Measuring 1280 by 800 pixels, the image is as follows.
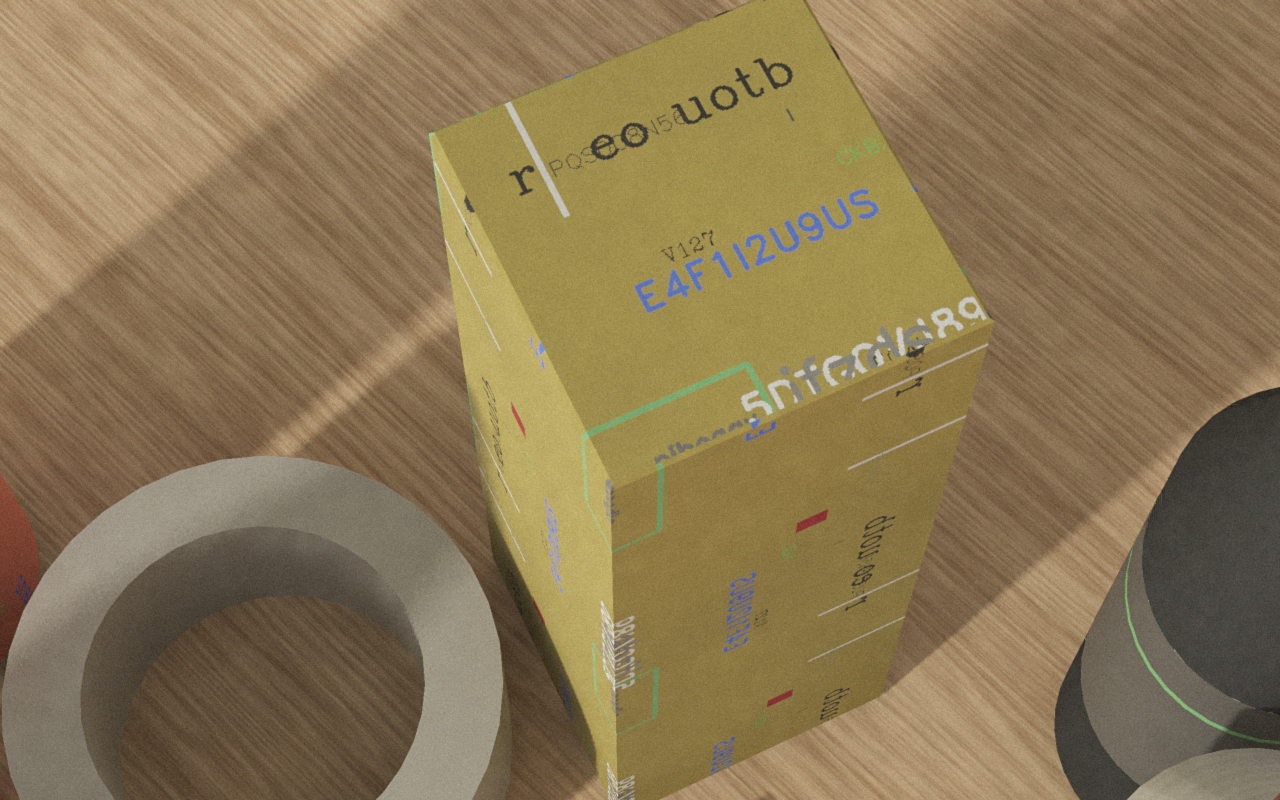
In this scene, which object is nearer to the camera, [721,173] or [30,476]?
[721,173]

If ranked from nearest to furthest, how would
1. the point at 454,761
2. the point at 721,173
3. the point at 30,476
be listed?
1. the point at 721,173
2. the point at 454,761
3. the point at 30,476

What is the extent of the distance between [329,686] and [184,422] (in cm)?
8.0

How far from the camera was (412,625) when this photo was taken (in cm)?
57.2

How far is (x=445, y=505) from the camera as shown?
0.630 meters

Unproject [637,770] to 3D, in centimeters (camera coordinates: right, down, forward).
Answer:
(-0.1, 8.3, 56.6)

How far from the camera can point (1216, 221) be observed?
0.662m

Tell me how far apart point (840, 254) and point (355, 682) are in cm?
23.6

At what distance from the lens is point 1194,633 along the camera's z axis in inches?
18.96

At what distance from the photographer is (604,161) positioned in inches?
16.80

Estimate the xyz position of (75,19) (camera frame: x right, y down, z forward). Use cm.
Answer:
(-15.2, -10.3, 68.5)

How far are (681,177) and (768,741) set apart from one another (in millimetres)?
210

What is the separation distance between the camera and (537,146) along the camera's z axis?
0.428 meters

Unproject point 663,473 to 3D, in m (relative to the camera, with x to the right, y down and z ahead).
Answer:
(0.004, 0.012, 0.408)

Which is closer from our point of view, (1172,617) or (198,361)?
(1172,617)

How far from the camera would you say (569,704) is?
0.595m

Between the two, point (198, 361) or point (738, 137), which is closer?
point (738, 137)

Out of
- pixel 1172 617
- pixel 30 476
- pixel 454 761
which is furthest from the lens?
pixel 30 476

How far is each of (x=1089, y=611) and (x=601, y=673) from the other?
158 millimetres

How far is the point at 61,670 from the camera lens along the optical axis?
0.563m

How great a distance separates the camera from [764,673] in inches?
21.38

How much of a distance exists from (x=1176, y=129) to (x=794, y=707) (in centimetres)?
20.0

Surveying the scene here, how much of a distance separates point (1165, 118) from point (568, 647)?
0.237 metres
